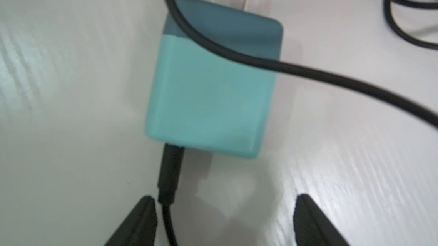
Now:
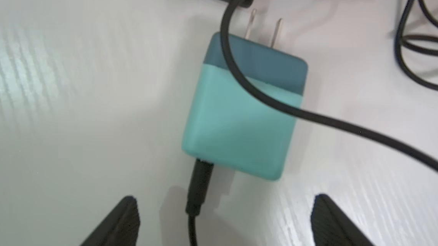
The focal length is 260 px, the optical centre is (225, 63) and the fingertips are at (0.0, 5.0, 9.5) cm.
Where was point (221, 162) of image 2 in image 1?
[191, 144]
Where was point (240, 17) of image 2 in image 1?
out of view
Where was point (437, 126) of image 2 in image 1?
[431, 88]
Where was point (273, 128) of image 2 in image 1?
[247, 98]
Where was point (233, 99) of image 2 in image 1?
[198, 70]
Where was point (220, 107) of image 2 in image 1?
[184, 81]
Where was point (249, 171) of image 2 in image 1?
[223, 151]
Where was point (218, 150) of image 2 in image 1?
[185, 131]
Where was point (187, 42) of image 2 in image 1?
[151, 10]
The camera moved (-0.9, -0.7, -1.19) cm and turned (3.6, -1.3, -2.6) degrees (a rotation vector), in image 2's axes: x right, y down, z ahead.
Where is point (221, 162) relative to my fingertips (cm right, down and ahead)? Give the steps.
In image 1: (191, 144)
Lens distortion: small
Without the rotation = (191, 144) rotated by (-3.6, 1.3, 2.6) degrees = (192, 160)
Parallax in x = 192 - 221 = -29 px
Pixels from centre = 192 - 225 = -33 px
Depth = (focal length * move right - pixels from centre * move ahead) / parallax = (260 * (-0.9) - (-33) * (-1.19)) / (-29) = (-234 - 39.27) / (-29) = -273.27 / (-29) = 9.4 cm
Right of the camera ~ -0.1 cm
Down from the camera ~ 3.4 cm
From the fingertips = (right, down, depth) - fingertips = (-0.1, 3.4, 9.4) - (0.0, 5.0, 9.5) = (-0.1, -1.6, -0.1) cm
Between the fingers? maybe
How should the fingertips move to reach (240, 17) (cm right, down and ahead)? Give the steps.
In image 1: out of view, so can't triangulate
Estimated depth ~ 12.7 cm
Right of the camera ~ 0.7 cm
Down from the camera ~ -2.1 cm
From the fingertips = (right, down, depth) - fingertips = (0.7, -2.1, 12.7) - (0.0, 5.0, 9.5) = (0.7, -7.1, 3.2) cm
Between the fingers? no
